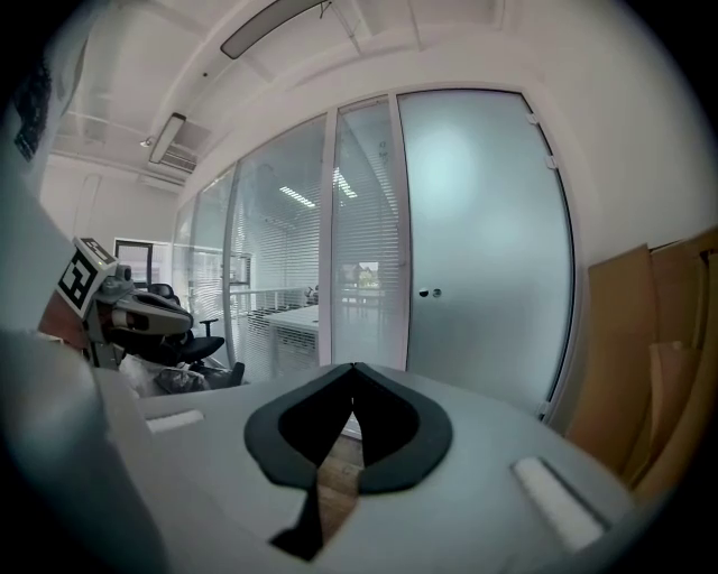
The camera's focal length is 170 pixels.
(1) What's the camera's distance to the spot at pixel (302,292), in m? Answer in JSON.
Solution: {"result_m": 0.988}
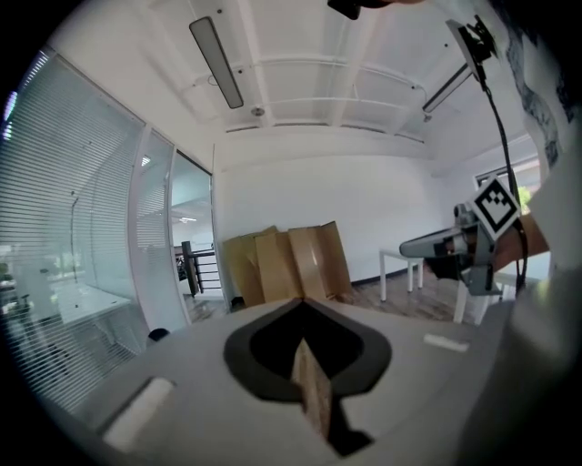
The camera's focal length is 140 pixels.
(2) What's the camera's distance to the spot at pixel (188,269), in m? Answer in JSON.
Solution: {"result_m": 2.330}
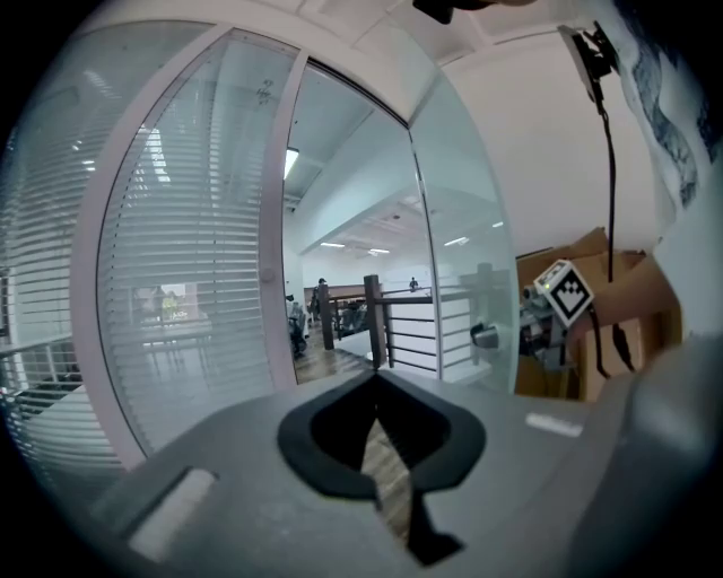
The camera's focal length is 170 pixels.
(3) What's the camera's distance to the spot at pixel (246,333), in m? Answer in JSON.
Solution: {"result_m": 0.314}
